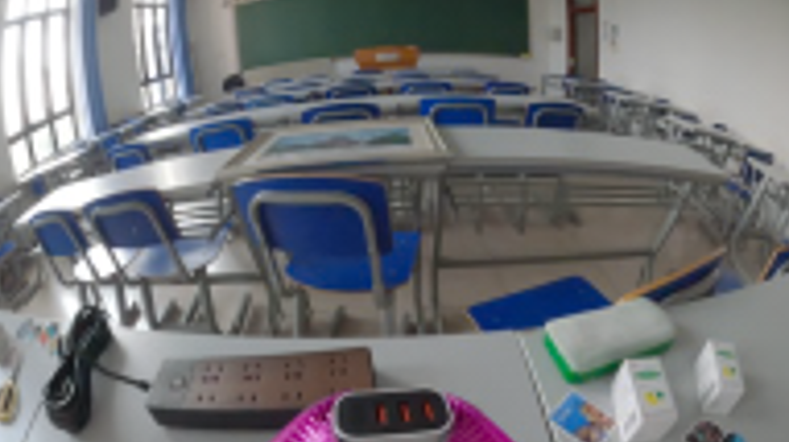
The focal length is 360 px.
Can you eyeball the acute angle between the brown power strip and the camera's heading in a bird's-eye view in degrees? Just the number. 82
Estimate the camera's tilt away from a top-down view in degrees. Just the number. 63
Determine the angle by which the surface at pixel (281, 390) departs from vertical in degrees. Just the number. 87
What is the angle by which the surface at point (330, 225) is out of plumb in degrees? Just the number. 9
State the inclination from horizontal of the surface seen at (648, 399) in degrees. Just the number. 3
